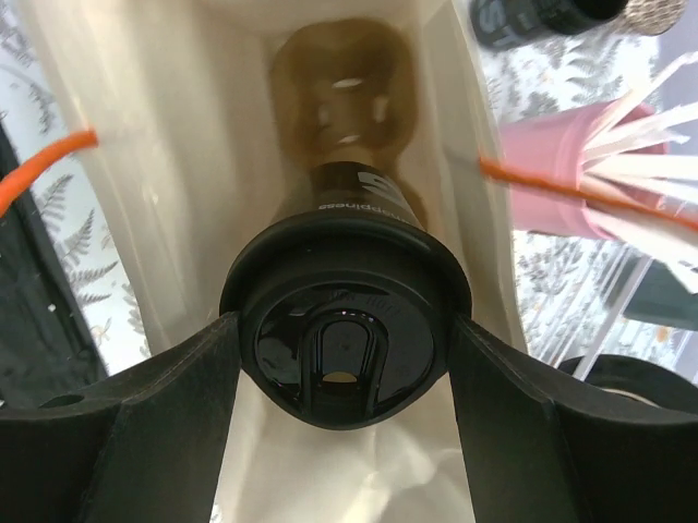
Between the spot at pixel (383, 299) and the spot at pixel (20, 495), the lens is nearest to the spot at pixel (20, 495).
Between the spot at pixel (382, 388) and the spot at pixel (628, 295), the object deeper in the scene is the spot at pixel (628, 295).
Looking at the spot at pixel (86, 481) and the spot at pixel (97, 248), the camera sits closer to the spot at pixel (86, 481).
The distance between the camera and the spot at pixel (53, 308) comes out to 33 centimetres.
